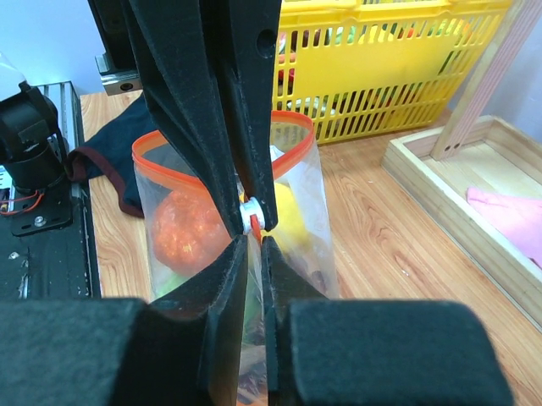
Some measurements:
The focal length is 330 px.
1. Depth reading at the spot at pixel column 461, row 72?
around 53.8 cm
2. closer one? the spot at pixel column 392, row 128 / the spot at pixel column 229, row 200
the spot at pixel column 229, row 200
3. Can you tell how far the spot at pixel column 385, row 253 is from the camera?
around 43.4 cm
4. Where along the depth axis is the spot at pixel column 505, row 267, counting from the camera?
around 38.9 cm
